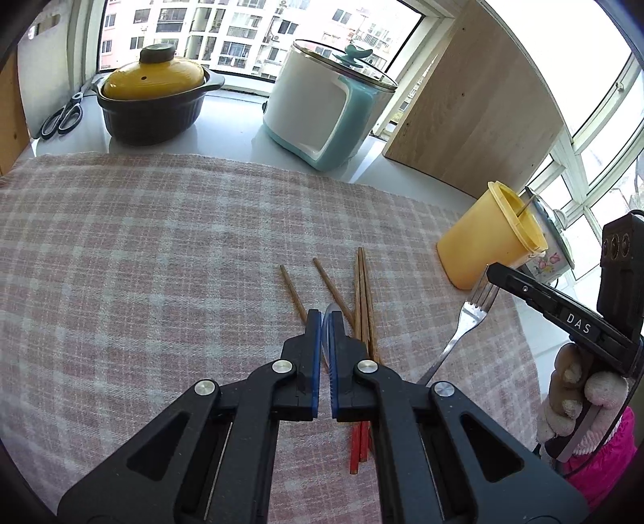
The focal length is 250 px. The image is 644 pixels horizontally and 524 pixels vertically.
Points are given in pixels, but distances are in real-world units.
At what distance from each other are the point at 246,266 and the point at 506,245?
30.1cm

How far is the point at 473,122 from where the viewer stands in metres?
0.41

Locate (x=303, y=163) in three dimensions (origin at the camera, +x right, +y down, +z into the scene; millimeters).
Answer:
(-28, -130, 339)

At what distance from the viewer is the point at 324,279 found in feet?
0.81

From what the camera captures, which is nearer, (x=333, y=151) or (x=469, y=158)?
(x=333, y=151)

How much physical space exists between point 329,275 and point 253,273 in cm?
7.8

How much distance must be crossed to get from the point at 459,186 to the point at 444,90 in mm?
275

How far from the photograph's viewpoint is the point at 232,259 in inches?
8.51

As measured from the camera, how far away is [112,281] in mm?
154

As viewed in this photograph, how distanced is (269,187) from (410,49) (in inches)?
16.56

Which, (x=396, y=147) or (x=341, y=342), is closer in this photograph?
(x=341, y=342)

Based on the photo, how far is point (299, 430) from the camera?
16.0cm

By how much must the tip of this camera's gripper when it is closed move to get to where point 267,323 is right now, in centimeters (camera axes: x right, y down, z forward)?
(-4.7, 2.3, 6.9)

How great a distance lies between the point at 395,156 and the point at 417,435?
505 mm

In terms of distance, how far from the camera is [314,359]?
81mm

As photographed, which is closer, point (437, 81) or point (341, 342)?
point (341, 342)

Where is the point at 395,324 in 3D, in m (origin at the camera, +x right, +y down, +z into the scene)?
(0.078, 0.076, 0.254)

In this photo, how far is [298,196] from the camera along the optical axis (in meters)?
0.29

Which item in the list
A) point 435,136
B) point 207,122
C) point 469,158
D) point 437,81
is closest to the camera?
point 207,122

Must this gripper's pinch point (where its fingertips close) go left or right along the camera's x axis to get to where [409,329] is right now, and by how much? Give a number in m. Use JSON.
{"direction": "right", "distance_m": 0.098}

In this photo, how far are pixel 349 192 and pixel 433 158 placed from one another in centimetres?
28.3

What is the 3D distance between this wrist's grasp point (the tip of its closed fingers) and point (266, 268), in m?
0.11

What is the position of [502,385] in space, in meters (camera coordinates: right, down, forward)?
(0.281, 0.205, 0.270)

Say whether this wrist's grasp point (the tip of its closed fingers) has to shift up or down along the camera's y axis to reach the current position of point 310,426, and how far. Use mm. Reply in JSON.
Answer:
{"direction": "down", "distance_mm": 104}

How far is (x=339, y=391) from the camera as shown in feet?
0.23

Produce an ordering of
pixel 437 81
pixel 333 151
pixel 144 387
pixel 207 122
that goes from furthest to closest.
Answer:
pixel 437 81, pixel 207 122, pixel 333 151, pixel 144 387

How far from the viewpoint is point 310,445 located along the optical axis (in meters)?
0.16
